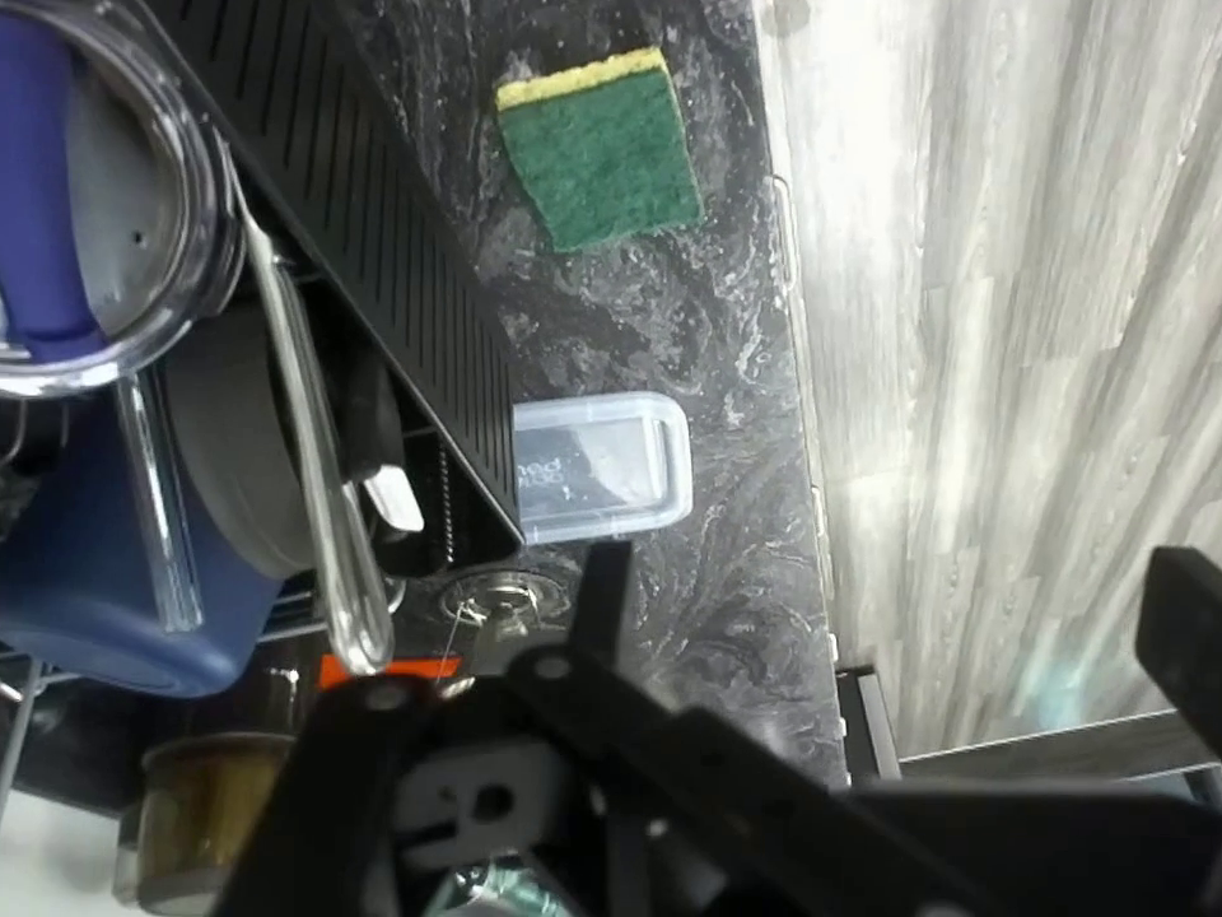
[request] Okay, the sponge @ (606, 162) versus the long metal utensil @ (315, 438): which one's closer to the camera?
[reply] Looks like the long metal utensil.
[request] What gripper opening do I need for the sponge @ (606, 162)? In centimetres, please.
[reply] Around 7.4 cm, I'd say.
[request] Taking depth into account, what's the distance between the long metal utensil @ (315, 438) and the sponge @ (606, 162)? In centimetres, please.
[reply] They're about 21.0 cm apart.
